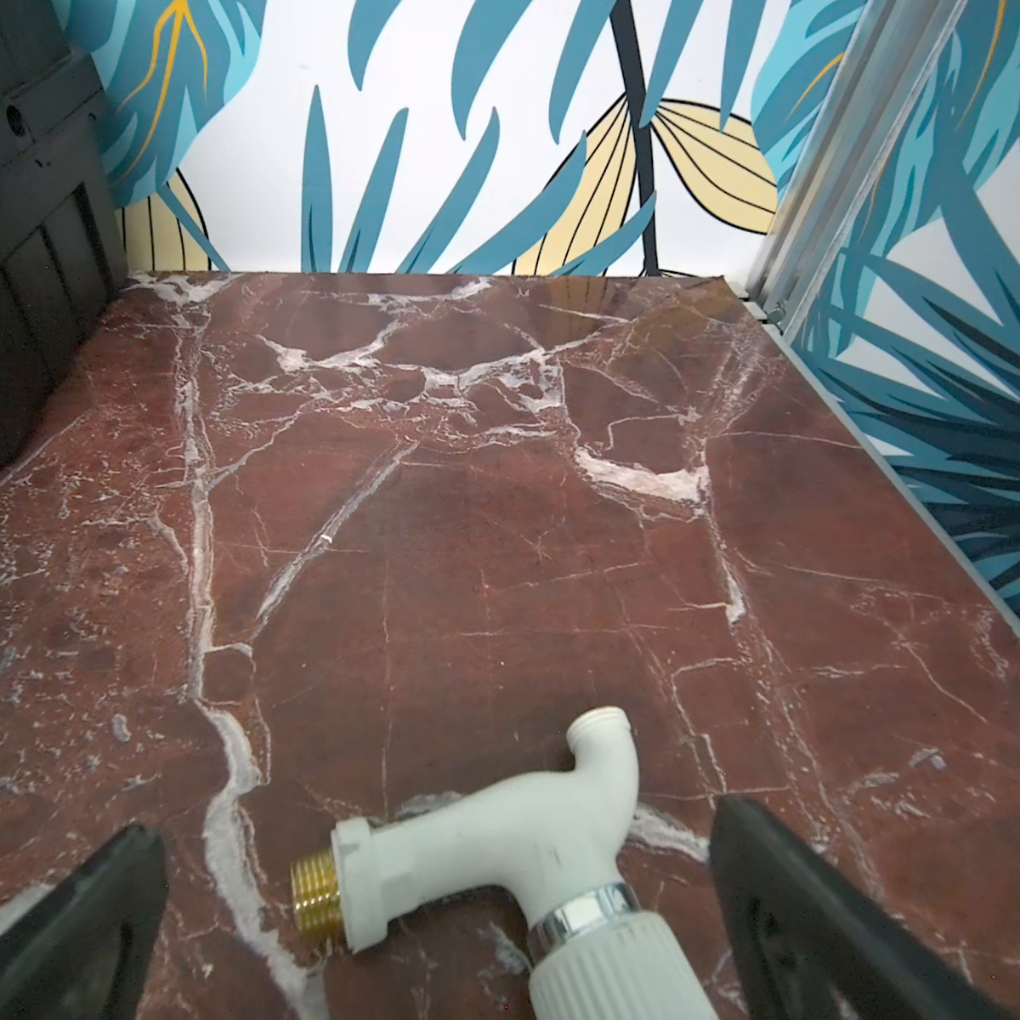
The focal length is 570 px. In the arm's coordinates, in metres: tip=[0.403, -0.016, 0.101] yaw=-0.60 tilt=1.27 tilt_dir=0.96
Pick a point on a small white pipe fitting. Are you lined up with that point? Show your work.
Small white pipe fitting: at (481, 866)
Where the gripper would land, going straight down: (422, 948)
Offset right in the picture ≈ 0.015 m
Offset up in the picture ≈ 0.014 m
Picture right, in the arm's axes = (cos(yaw), sin(yaw)) = (cos(-0.60), sin(-0.60)) = (0.825, -0.565)
Picture up, in the arm's axes = (-sin(yaw), cos(yaw)) = (0.565, 0.825)
Move = offset right · picture right + offset up · picture up = 0.015 · (0.825, -0.565) + 0.014 · (0.565, 0.825) = (0.020, 0.003) m
New position = tip + move = (0.403, -0.016) + (0.020, 0.003) = (0.423, -0.013) m
Length of the move = √(0.020² + 0.003²) = 0.02022 m
Lined up (within 0.02 m)? 0.02022 ≥ 0.02, so no
